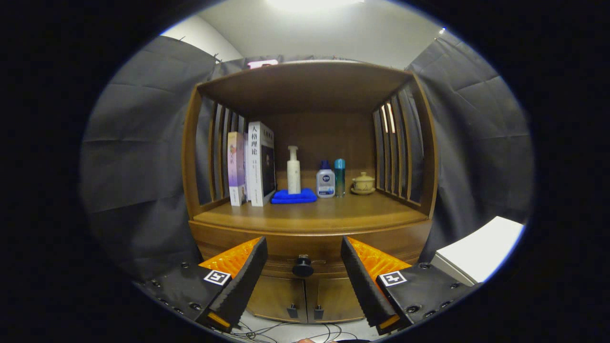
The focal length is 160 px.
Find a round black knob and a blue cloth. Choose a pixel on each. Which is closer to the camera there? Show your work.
Round black knob: pixel (301, 269), depth ~ 21.4 cm
Blue cloth: pixel (306, 196), depth ~ 45.4 cm
Depths: 21.4 < 45.4
Answer: round black knob
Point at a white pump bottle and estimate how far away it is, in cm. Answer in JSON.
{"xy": [293, 168], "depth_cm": 49.9}
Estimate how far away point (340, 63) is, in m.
0.245
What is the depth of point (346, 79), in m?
0.313
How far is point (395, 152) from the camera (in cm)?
43.6
